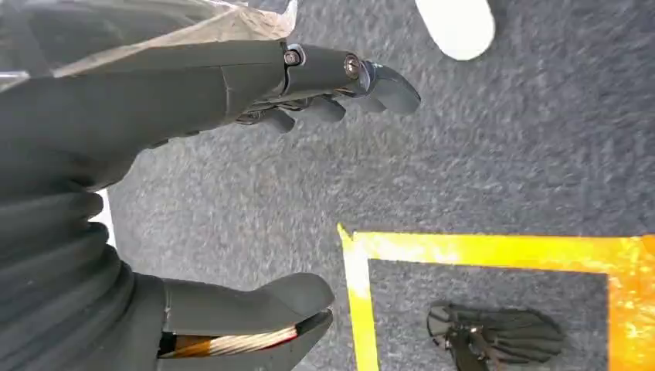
**Question:** How far away does point <464, 214> sit from the point where this was shot? No need to be exact.
**Answer:** Seen from the camera, point <464, 214> lies at a depth of 25 inches.

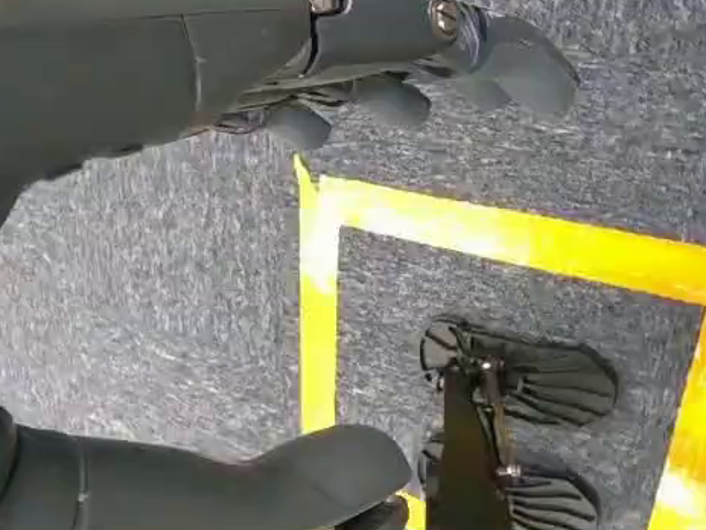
**Question:** How far away does point <699, 28> sit from the point where this was shot? No need to be exact.
**Answer:** Seen from the camera, point <699, 28> lies at a depth of 22 inches.

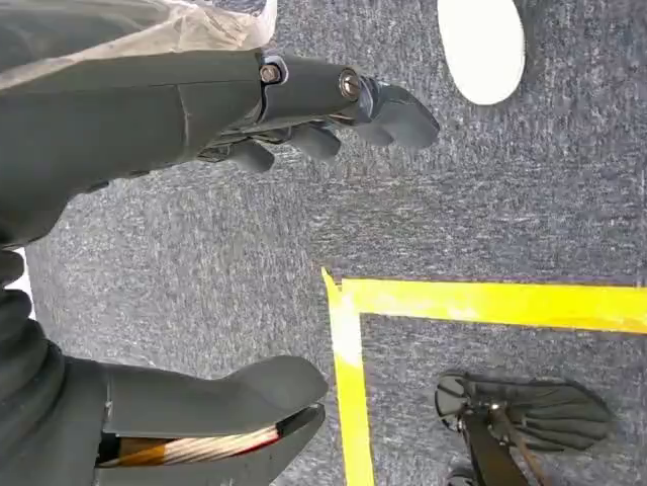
**Question:** How far away does point <242, 242> sit from the point where this was shot? No need to be exact.
**Answer:** Seen from the camera, point <242, 242> lies at a depth of 35 inches.

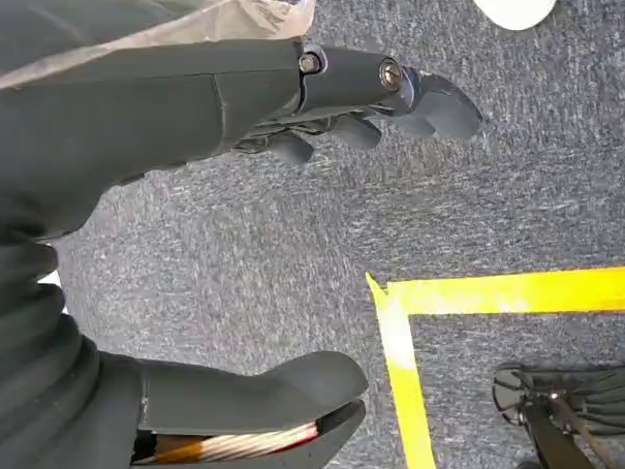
**Question:** How far away does point <383, 245> sit from the point where this was shot? No need to be exact.
**Answer:** Seen from the camera, point <383, 245> lies at a depth of 30 inches.

